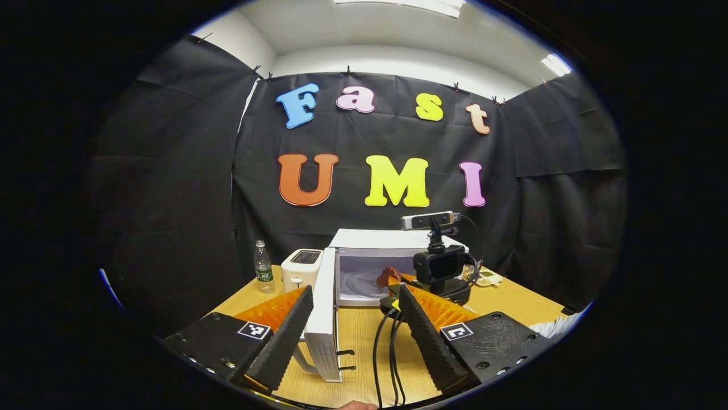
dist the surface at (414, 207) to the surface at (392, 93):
790 millimetres
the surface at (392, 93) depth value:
892 millimetres
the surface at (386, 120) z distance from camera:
896 millimetres
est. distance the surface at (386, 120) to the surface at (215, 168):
925 millimetres
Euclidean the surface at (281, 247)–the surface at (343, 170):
534 millimetres
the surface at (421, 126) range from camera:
911 millimetres
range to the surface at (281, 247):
821 millimetres
